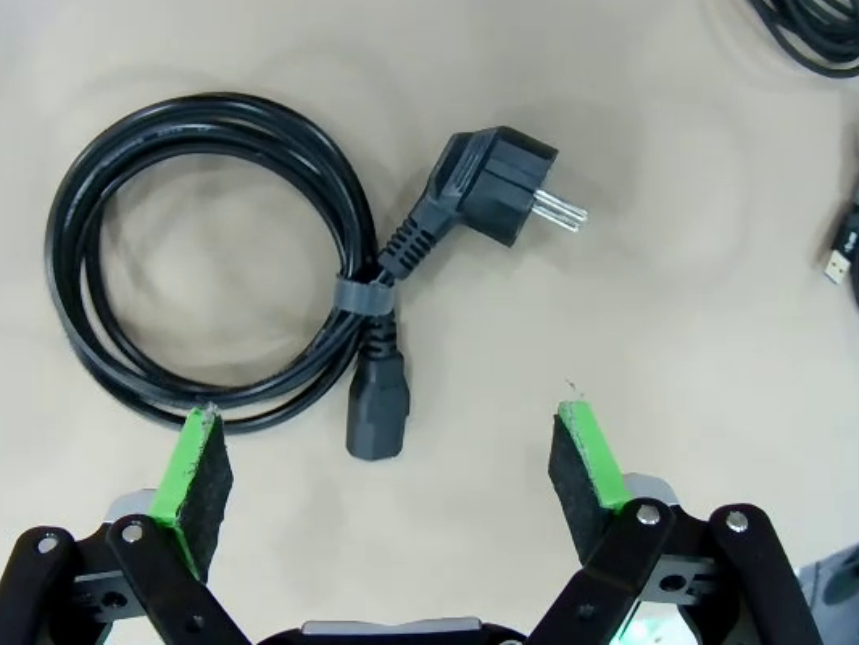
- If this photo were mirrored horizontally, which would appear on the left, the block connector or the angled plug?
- The angled plug.
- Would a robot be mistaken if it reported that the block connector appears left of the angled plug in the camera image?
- No.
